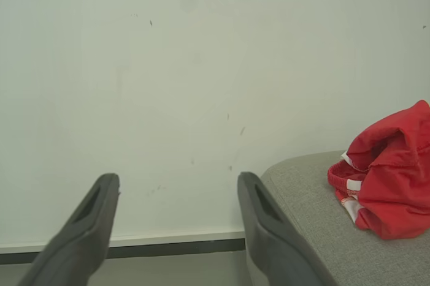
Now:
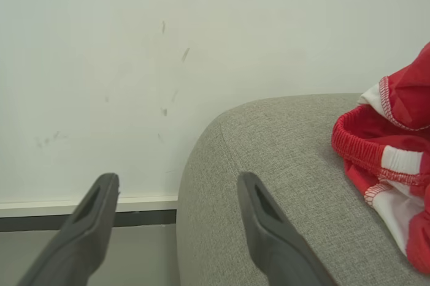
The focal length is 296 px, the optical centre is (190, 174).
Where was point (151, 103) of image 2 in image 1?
[222, 163]
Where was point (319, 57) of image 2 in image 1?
[333, 124]
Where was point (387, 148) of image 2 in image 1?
[348, 180]
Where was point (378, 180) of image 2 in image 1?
[348, 195]
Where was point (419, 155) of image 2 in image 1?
[360, 182]
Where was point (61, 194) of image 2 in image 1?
[162, 228]
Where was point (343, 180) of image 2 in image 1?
[333, 197]
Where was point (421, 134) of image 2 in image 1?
[366, 172]
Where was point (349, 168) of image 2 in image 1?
[336, 191]
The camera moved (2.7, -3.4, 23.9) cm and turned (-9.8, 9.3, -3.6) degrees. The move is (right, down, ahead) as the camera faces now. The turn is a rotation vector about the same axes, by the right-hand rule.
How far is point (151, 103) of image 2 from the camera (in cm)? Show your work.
In image 1: (222, 163)
Lens distortion: small
Without the rotation = (222, 163) rotated by (9.8, -9.3, 3.6) degrees = (176, 112)
Disparity in x = 176 − 151 = 25 px
Pixels from centre = 176 − 190 = -14 px
Depth = (focal length × move right − pixels from centre × move ahead) ÷ disparity = (296 × 2.7 − (-14) × 23.9) ÷ 25 = (799.2 − (-334.6)) ÷ 25 = 1133.8 ÷ 25 = 45.4 cm
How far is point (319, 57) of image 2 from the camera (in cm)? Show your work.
In image 1: (333, 124)
Lens distortion: small
Without the rotation = (333, 124) rotated by (9.8, -9.3, 3.6) degrees = (286, 82)
Disparity in x = 286 − 319 = -33 px
Pixels from centre = 286 − 190 = 96 px
Depth = (focal length × move right − pixels from centre × move ahead) ÷ disparity = (296 × 2.7 − 96 × 23.9) ÷ (-33) = (799.2 − 2294.4) ÷ (-33) = -1495.2 ÷ (-33) = 45.3 cm
